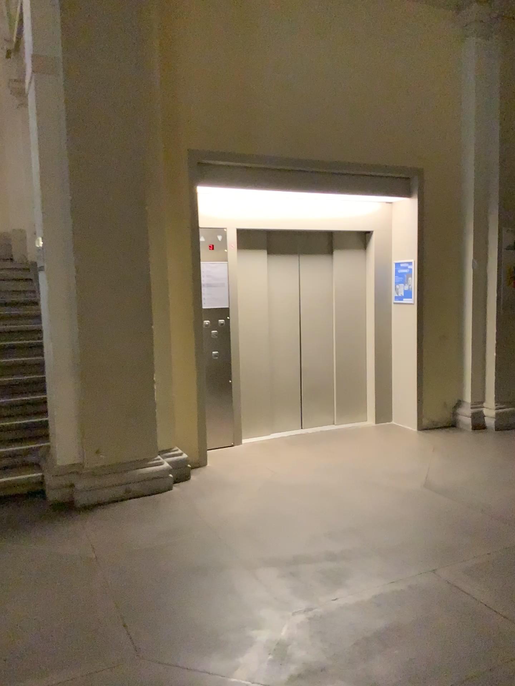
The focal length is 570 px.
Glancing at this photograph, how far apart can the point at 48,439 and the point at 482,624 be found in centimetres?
315

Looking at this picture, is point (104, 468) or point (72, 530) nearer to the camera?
point (72, 530)

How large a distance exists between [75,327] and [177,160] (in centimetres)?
165

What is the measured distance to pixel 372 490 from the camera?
4254 mm

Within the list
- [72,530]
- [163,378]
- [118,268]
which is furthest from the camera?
[163,378]

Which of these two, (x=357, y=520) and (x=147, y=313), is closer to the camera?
(x=357, y=520)

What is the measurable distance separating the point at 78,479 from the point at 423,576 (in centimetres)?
249

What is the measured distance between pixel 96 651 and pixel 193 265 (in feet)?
10.1

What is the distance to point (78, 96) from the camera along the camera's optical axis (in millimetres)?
4023

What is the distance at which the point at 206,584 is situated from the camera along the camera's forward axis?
2.98m

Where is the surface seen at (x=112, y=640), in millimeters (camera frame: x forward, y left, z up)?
(2537, 647, -1328)

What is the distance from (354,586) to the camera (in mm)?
2926

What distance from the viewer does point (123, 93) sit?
414cm

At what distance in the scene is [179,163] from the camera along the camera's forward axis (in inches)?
189

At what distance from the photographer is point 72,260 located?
4.16 m

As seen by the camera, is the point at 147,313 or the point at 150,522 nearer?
the point at 150,522

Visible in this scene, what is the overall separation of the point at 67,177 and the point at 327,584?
126 inches

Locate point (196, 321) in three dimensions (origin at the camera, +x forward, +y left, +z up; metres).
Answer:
(4.87, 0.53, 0.17)

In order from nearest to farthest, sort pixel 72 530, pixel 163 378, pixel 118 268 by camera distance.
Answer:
pixel 72 530, pixel 118 268, pixel 163 378

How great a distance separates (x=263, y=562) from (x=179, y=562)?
0.47 meters

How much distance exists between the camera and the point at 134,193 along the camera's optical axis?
4246 mm

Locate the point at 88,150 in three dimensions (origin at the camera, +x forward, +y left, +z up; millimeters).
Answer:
(4066, 1208, 1357)

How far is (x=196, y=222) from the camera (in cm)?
488
